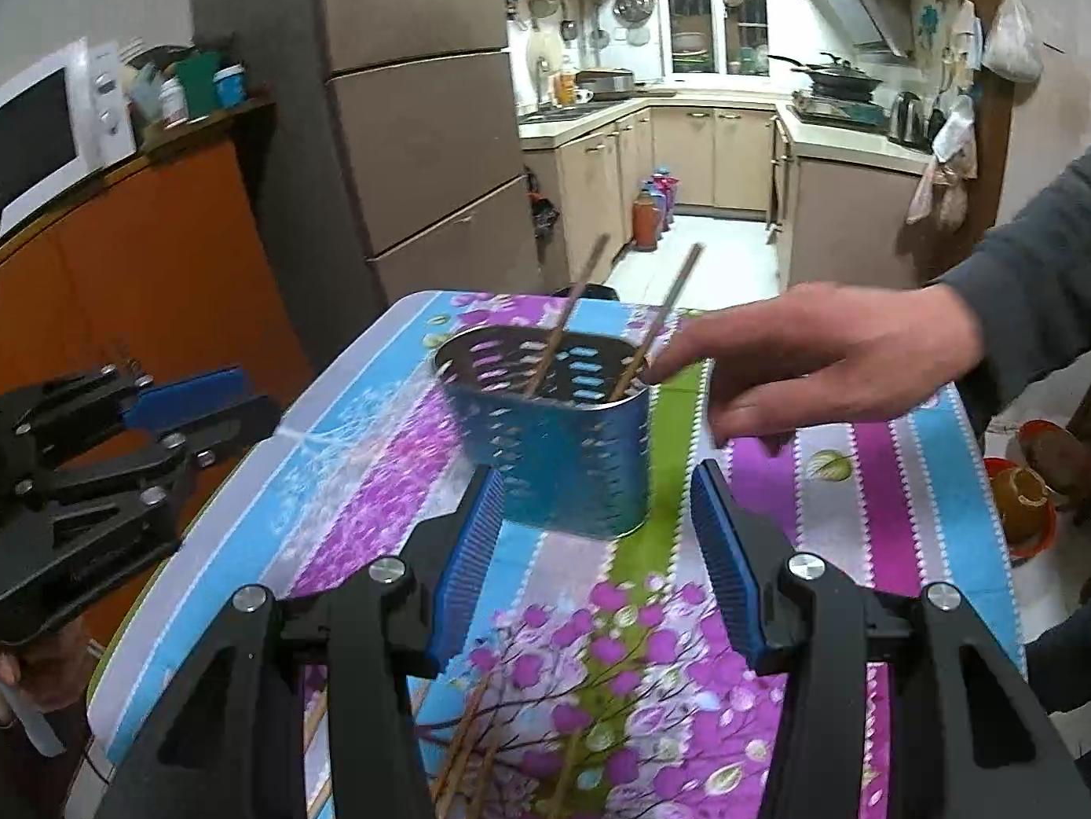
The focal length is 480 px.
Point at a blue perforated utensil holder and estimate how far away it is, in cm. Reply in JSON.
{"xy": [570, 457], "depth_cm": 30.6}
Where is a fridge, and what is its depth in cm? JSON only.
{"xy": [408, 5], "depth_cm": 69.5}
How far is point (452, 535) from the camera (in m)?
0.093
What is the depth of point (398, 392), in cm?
52.8
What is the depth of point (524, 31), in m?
2.156
